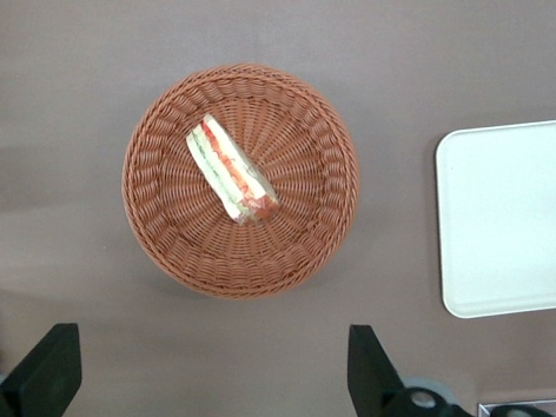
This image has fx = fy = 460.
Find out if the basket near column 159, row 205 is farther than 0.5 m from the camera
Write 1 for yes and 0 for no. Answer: 1
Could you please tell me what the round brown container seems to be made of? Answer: It seems to be made of woven wicker or a similar material.
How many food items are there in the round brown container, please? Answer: Just one
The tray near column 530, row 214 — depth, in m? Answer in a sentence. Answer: Seen from the camera, the tray near column 530, row 214 lies at a depth of 0.656 m.
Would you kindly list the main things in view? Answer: Basket, wrapped sandwich, white tray, black gripper parts
